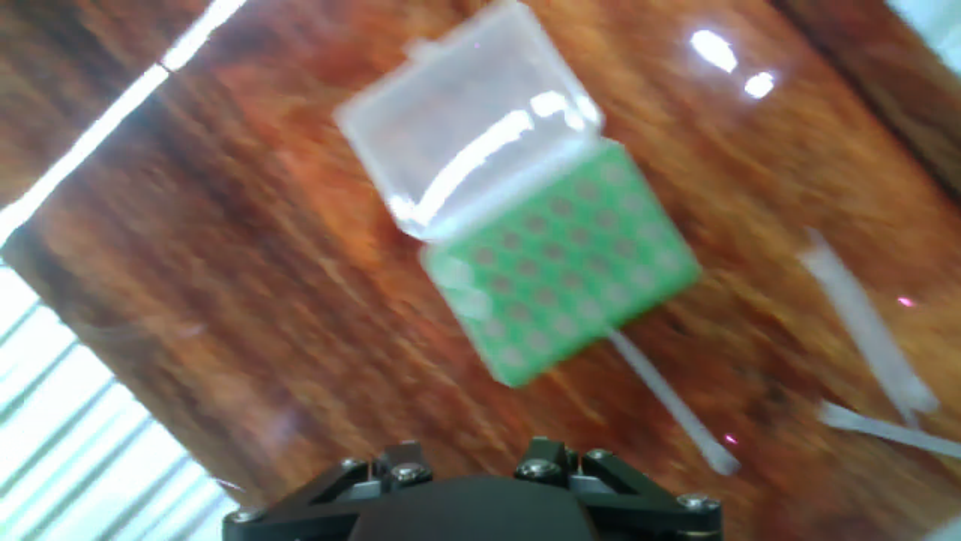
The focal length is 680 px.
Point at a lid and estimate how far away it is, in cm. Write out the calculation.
Position in the image: (482, 110)
Edges: (376, 182), (560, 59)
Apparent size = √((560 - 376)² + (182 - 59)²) = 221 px
Actual size ≈ 16.1 cm
Distance = focal length × actual size / apparent size = 680 × 16.1 / 221 = 49.5 cm
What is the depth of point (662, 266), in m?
0.366
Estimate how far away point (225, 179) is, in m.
0.504
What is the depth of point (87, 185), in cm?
50.7
